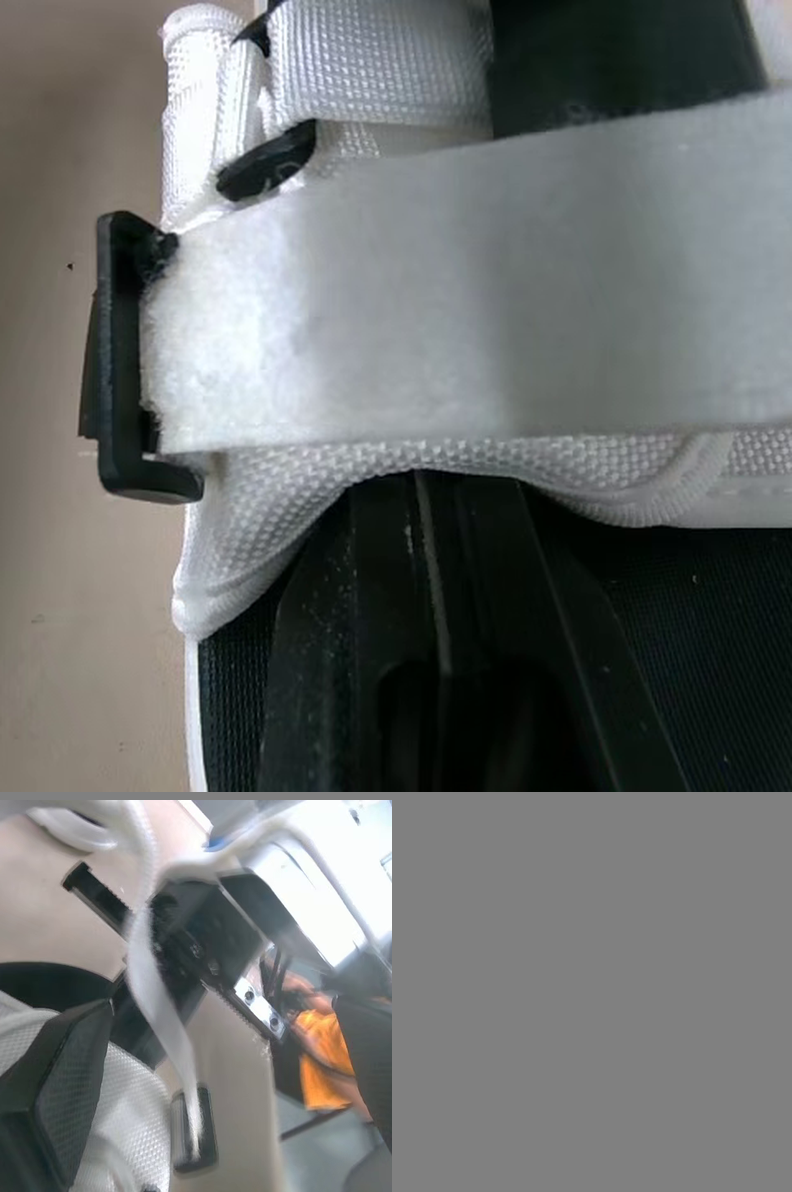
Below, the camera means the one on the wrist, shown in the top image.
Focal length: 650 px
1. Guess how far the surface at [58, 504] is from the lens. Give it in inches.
4.0 in
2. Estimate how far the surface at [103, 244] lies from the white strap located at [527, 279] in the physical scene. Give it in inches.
1.7 in
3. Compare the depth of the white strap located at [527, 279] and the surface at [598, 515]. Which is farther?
The surface at [598, 515]
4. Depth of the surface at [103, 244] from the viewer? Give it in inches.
2.6 in
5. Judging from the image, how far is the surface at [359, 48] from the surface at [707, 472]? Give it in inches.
2.4 in
